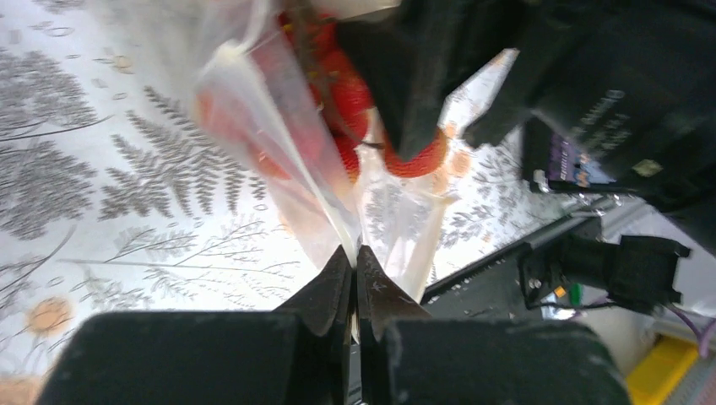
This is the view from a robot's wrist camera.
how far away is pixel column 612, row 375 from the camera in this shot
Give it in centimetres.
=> 3.1 cm
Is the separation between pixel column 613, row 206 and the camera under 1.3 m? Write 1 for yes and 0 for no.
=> 1
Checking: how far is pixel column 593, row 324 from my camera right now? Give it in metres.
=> 0.583 m
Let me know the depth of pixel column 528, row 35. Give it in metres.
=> 0.103 m
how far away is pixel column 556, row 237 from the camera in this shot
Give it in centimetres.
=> 48.7 cm
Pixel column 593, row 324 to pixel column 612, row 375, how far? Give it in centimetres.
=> 68.1 cm
